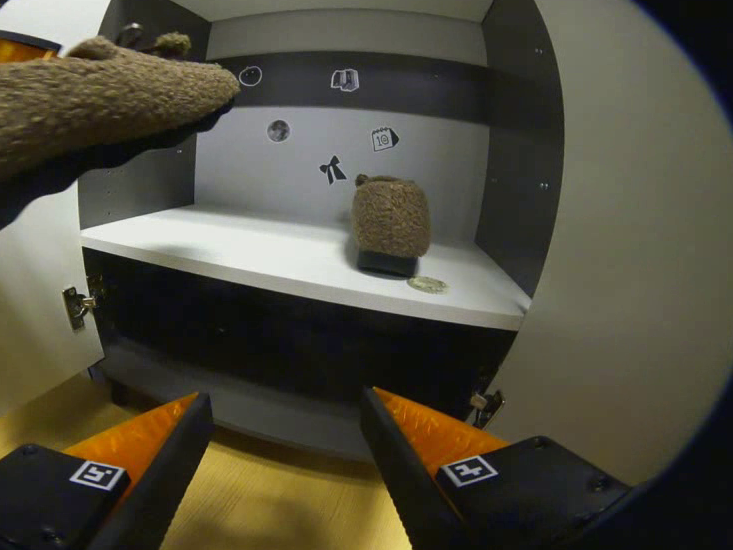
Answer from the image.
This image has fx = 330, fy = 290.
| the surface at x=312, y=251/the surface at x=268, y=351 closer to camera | The surface at x=312, y=251 |
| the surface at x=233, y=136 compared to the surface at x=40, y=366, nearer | The surface at x=40, y=366 |
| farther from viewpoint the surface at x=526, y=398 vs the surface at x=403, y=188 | The surface at x=403, y=188 |
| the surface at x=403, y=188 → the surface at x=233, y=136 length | 374 millimetres |
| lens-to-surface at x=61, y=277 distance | 235 millimetres |
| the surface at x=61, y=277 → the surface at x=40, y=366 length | 131 millimetres |
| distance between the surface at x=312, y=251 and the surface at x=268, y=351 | 211 millimetres |
